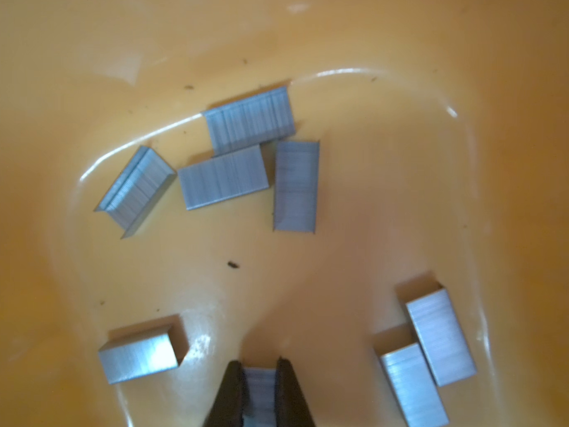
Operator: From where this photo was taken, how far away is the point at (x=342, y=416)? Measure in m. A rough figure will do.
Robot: Its depth is about 0.10 meters.
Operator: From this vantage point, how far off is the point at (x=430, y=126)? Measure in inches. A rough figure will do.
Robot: Looks like 3 inches.
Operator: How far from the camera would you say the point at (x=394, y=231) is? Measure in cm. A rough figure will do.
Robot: Somewhere near 9 centimeters.
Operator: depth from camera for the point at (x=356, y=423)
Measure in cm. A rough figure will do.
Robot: Maybe 10 centimeters.
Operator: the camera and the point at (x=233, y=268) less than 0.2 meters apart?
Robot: yes
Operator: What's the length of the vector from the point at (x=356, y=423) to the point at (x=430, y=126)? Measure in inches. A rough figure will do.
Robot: Around 4 inches.
